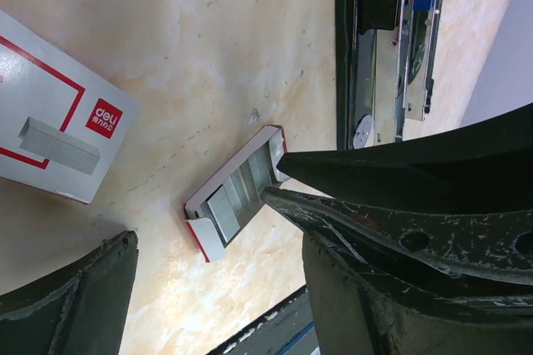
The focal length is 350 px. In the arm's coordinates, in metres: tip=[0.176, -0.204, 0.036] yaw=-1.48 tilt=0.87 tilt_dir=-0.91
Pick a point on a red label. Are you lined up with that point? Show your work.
Red label: at (105, 116)
Going straight down, the gripper lands at: (174, 217)
Offset right in the picture: about -0.037 m
Offset up in the picture: about 0.057 m
Picture right, in the arm's axes = (cos(yaw), sin(yaw)) = (cos(-1.48), sin(-1.48)) = (0.091, -0.996)
Picture up, in the arm's axes = (-sin(yaw), cos(yaw)) = (0.996, 0.091)
Move = offset right * picture right + offset up * picture up = -0.037 * (0.091, -0.996) + 0.057 * (0.996, 0.091) = (0.053, 0.042) m
New position = tip + move = (0.176, -0.204) + (0.053, 0.042) = (0.229, -0.162) m
Length of the move = sqrt(0.053^2 + 0.042^2) = 0.068 m
Lined up (within 0.02 m)? 0.068 >= 0.02, so no
